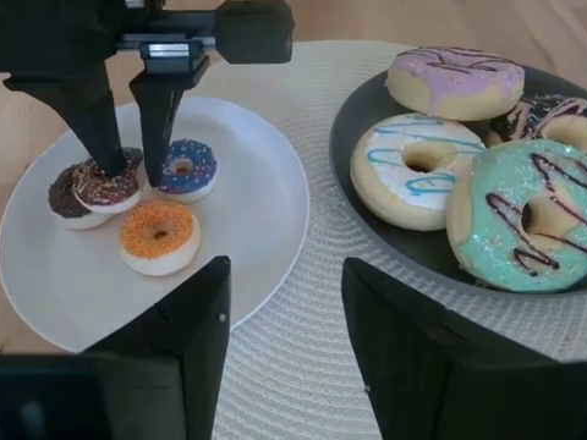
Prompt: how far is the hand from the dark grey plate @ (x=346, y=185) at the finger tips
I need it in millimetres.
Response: Around 155 mm

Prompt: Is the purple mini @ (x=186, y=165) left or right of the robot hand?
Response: Left

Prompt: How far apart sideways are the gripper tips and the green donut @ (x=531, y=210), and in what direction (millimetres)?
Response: 140 mm to the right

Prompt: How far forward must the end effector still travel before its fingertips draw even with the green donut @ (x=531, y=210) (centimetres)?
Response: Around 10.3 cm

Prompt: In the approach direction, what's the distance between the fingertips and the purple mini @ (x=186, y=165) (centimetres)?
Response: Around 16.6 cm

